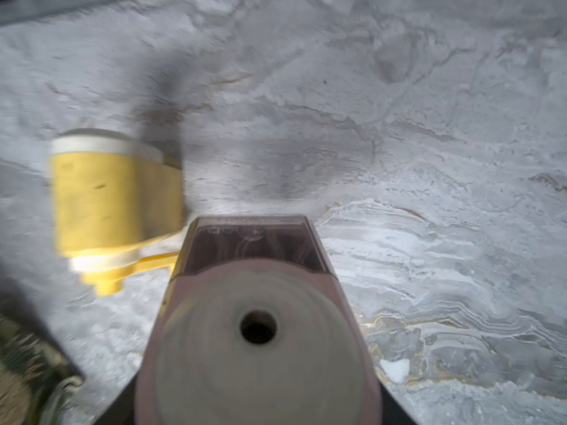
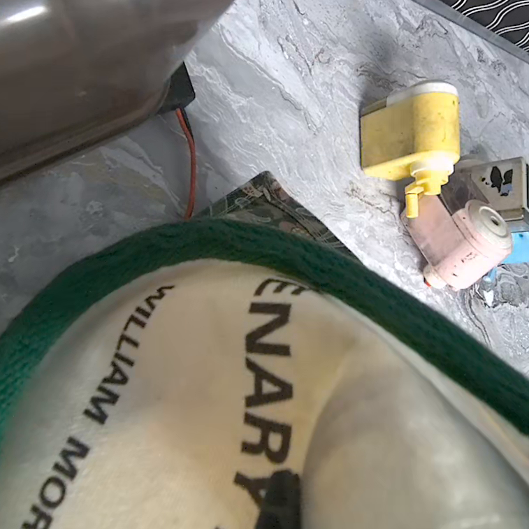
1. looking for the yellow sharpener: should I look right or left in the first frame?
left
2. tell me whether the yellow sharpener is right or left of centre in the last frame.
right
